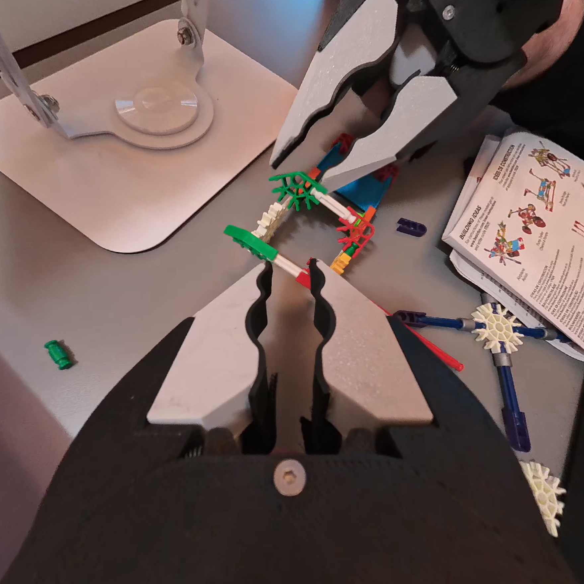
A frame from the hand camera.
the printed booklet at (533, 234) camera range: 21.4 cm.
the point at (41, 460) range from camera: 13.7 cm.
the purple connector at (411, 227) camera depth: 22.2 cm.
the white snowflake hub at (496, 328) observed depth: 19.9 cm.
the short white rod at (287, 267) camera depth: 14.7 cm.
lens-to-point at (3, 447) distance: 13.6 cm.
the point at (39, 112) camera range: 17.1 cm.
